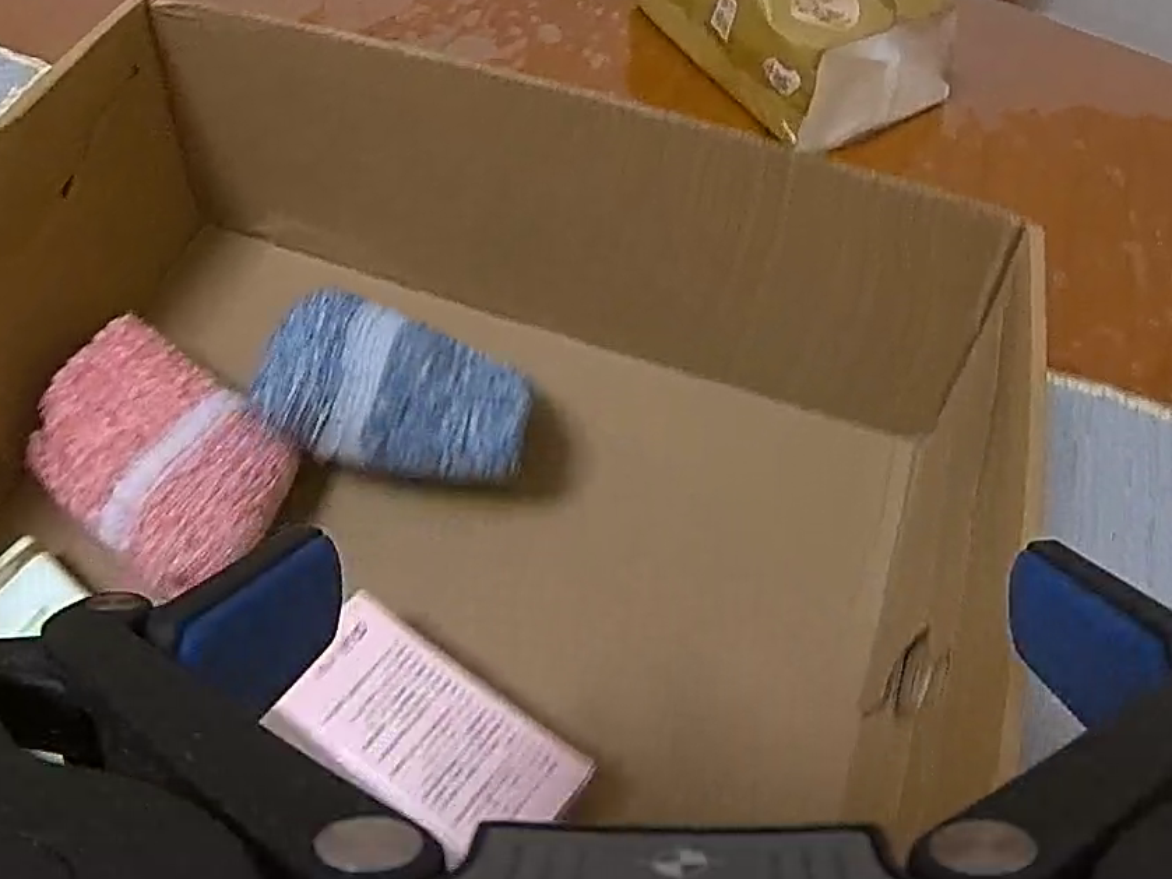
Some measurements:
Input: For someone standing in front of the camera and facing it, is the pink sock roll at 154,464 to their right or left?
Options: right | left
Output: right
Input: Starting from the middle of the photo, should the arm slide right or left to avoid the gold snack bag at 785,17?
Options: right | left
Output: left
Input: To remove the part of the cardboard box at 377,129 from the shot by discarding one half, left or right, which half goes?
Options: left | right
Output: left
